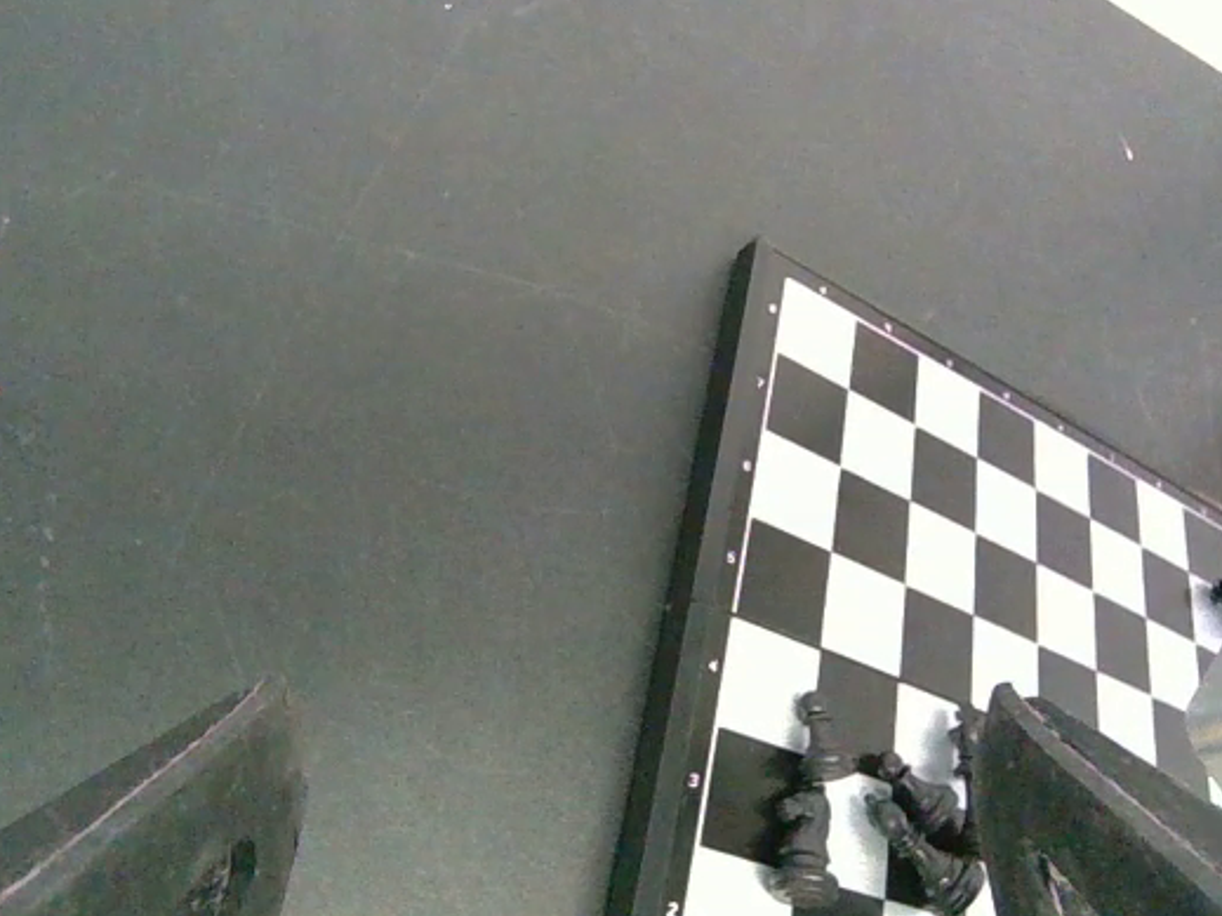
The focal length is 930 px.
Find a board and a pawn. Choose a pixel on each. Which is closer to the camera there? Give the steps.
Board: at (907, 538), depth ~ 31.5 cm
Pawn: at (825, 761), depth ~ 25.3 cm
Comparison: 25.3 < 31.5
Closer: pawn
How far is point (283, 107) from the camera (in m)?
0.28
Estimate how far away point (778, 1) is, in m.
0.42
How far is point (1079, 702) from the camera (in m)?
0.33
